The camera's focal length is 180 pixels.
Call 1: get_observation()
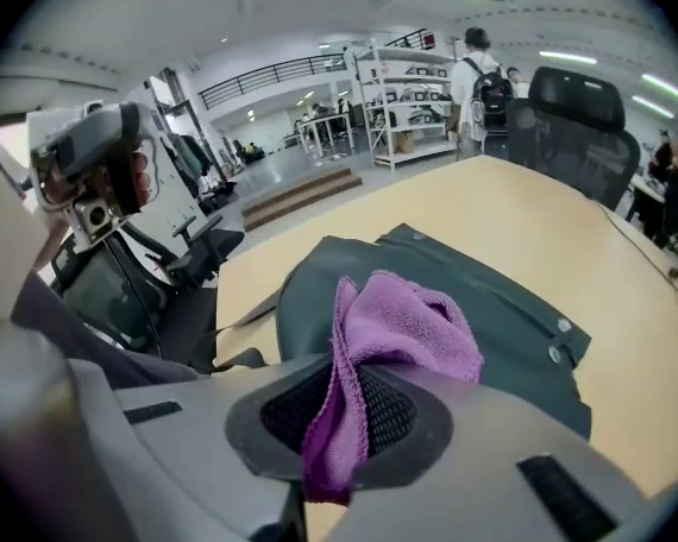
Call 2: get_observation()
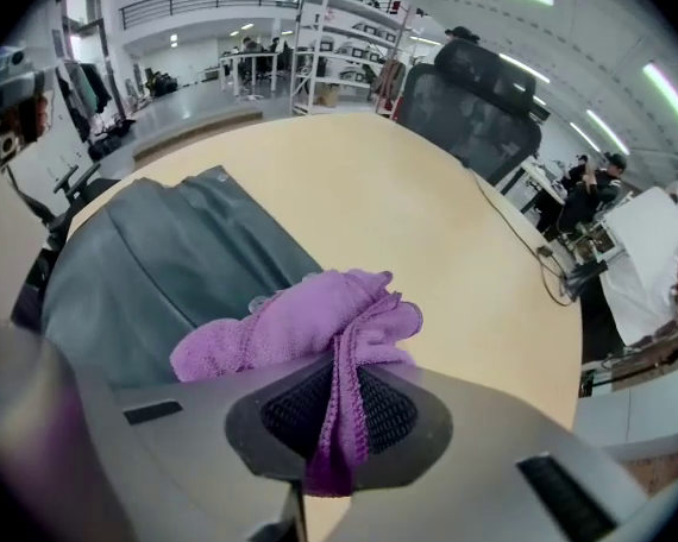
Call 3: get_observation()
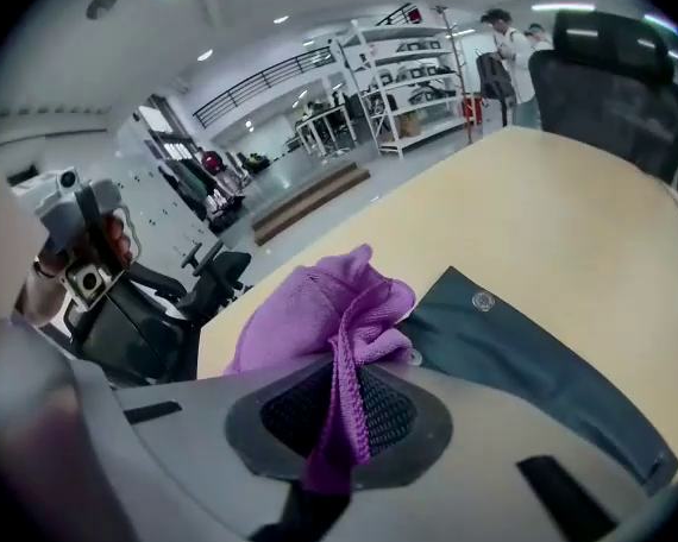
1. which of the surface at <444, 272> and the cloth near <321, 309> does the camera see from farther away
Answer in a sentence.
Of the surface at <444, 272> and the cloth near <321, 309>, the camera is farther from the surface at <444, 272>.
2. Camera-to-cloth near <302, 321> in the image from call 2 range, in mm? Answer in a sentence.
The distance between the lens and the cloth near <302, 321> in the image from call 2 is 108 mm.
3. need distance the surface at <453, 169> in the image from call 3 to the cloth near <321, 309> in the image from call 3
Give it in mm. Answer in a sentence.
The surface at <453, 169> in the image from call 3 and the cloth near <321, 309> in the image from call 3 are 380 mm apart.
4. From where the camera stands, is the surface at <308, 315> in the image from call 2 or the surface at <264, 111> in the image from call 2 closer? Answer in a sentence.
Of the surface at <264, 111> in the image from call 2 and the surface at <308, 315> in the image from call 2, the one nearer the lens is the surface at <308, 315> in the image from call 2.
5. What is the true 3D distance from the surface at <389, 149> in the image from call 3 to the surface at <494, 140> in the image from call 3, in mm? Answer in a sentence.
Between the surface at <389, 149> in the image from call 3 and the surface at <494, 140> in the image from call 3, the distance is 2758 mm.
